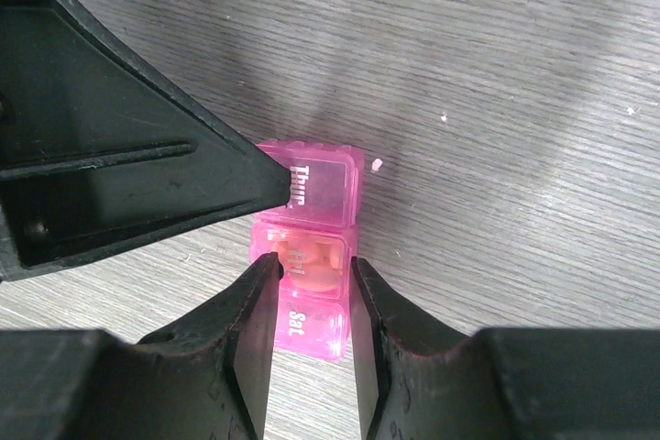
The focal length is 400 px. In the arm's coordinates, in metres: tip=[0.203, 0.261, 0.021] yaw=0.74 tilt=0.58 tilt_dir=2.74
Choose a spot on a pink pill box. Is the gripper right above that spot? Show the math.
Pink pill box: at (304, 229)
Where the gripper would land: (311, 266)
Error right in the image ≈ -0.001 m
Error up in the image ≈ 0.016 m
Image right, in the arm's axes = (cos(yaw), sin(yaw)) = (cos(0.74), sin(0.74)) = (0.738, 0.674)
Image up, in the arm's axes = (-sin(yaw), cos(yaw)) = (-0.674, 0.738)
Move = error right × image right + error up × image up = -0.001 × (0.738, 0.674) + 0.016 × (-0.674, 0.738) = (-0.012, 0.011) m
Target = tip + move = (0.203, 0.261) + (-0.012, 0.011) = (0.191, 0.272) m
Distance to move = √((-0.012)² + 0.011²) = 0.016 m
Lined up (within 0.02 m)? 0.016 < 0.02, so yes
